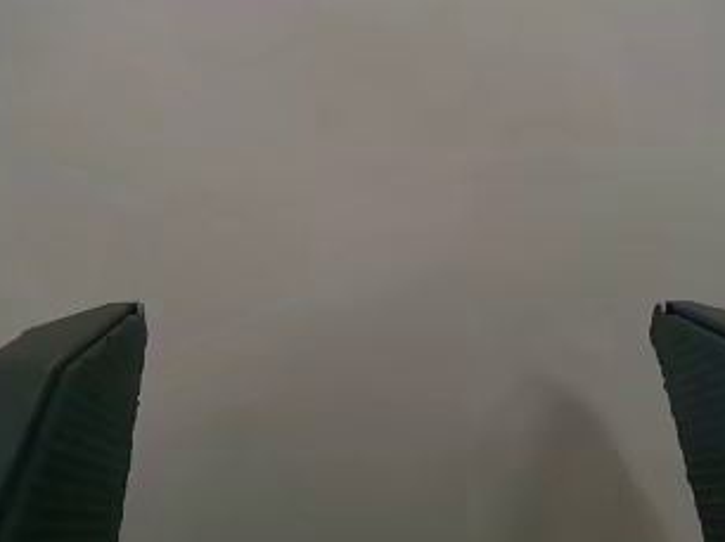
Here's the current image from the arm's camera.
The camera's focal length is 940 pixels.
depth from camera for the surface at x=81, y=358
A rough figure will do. 3 in.
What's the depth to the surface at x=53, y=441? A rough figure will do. 3 in.
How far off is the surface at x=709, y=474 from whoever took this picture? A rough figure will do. 4 in.
